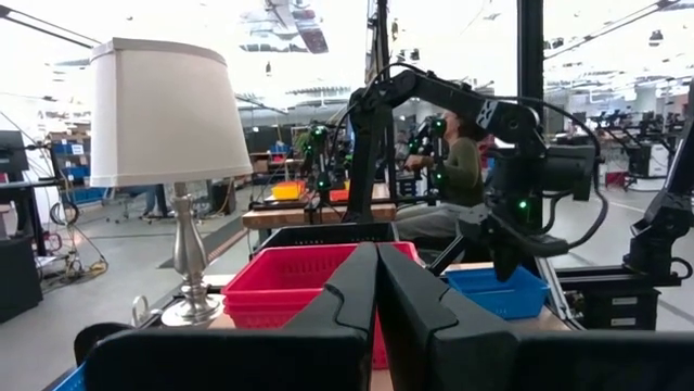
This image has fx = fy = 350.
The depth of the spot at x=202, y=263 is 63.8 centimetres.
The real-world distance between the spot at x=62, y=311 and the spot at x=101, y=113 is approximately 310.2 centimetres.
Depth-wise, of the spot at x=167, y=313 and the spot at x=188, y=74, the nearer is the spot at x=188, y=74.
